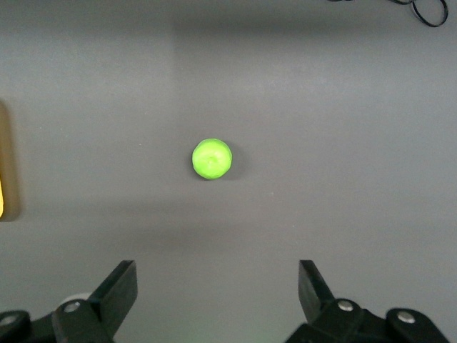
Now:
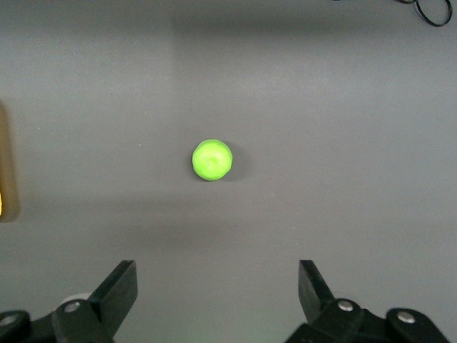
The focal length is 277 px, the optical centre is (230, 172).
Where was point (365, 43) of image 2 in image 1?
[363, 44]
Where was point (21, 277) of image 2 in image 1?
[22, 276]
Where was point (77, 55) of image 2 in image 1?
[79, 56]
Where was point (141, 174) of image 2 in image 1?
[141, 173]
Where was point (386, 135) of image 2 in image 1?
[384, 134]
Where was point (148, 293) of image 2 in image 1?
[149, 292]
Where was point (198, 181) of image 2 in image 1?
[197, 180]
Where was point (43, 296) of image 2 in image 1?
[44, 295]
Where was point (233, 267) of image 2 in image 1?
[232, 266]
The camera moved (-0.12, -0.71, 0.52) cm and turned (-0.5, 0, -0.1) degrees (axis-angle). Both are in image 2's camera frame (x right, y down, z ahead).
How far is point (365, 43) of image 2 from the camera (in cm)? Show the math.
In image 1: (363, 44)
Lens distortion: small
Corrected for the turn = (363, 44) rotated by (0.5, 0, 0.1) degrees = (364, 41)
Shift in y = 41 − 43 = -2 px, too small to triangulate
Depth ≈ 52.7 cm
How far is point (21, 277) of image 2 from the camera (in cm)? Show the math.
In image 1: (22, 276)
Lens distortion: small
Corrected for the turn = (22, 276) rotated by (0.5, 0, 0.1) degrees = (22, 273)
Shift in y = 273 − 277 = -4 px, too small to triangulate
Depth ≈ 62.4 cm
